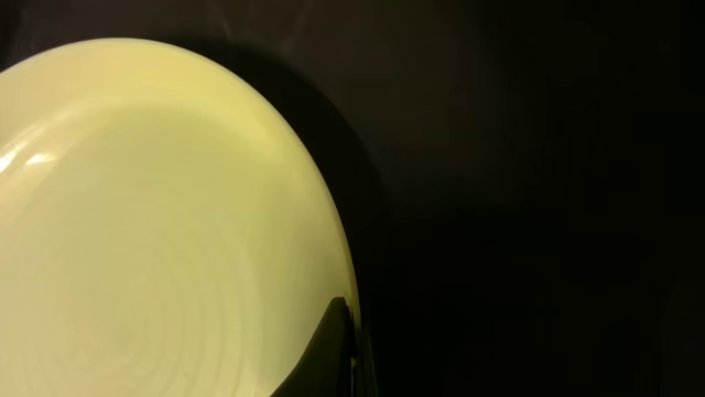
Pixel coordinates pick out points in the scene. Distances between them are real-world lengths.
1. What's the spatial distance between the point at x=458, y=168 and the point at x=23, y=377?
169 millimetres
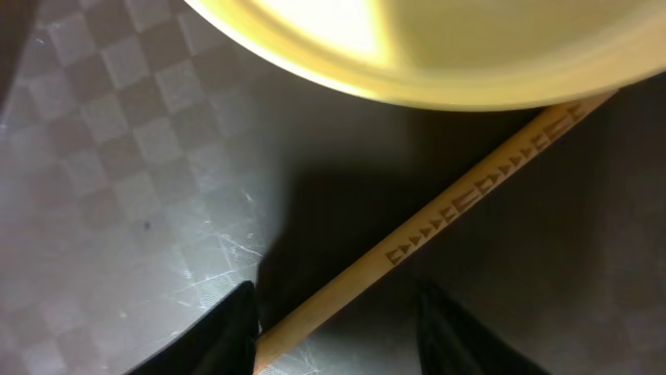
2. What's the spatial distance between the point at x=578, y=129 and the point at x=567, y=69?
18 millimetres
